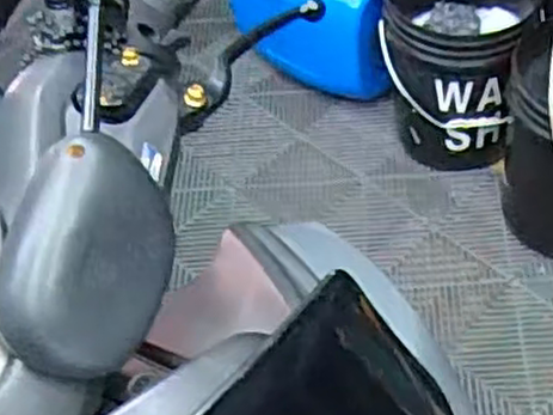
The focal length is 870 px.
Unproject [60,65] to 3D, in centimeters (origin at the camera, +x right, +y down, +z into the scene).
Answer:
(-12.9, -8.5, 53.9)

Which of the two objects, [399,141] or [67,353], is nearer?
[67,353]

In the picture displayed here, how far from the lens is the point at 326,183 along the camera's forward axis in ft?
6.05

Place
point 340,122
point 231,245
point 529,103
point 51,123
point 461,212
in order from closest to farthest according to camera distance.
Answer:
point 51,123 < point 231,245 < point 529,103 < point 461,212 < point 340,122

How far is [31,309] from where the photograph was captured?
1.481 ft

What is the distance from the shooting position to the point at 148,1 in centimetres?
61.6

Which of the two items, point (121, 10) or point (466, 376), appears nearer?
point (121, 10)

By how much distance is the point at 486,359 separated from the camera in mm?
1533

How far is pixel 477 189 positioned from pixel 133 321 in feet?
4.47

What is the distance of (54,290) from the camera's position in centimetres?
45.2

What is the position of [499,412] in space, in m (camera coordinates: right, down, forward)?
(0.384, 0.352, 1.472)

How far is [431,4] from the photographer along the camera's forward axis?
5.737ft

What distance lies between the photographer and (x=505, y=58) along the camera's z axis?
4.902 ft

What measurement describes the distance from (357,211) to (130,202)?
132.5 centimetres

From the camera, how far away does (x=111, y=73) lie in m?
0.52

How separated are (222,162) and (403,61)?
1.544 ft

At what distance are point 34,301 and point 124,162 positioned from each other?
86 millimetres

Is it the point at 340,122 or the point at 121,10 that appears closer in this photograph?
the point at 121,10

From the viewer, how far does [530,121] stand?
1.47 m

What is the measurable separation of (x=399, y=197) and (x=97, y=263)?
1356 millimetres

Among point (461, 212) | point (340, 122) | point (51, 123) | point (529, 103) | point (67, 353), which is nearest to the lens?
point (67, 353)

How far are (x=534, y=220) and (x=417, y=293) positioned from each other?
0.848 ft

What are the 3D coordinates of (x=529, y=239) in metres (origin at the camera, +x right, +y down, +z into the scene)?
(0.479, 0.061, 1.613)
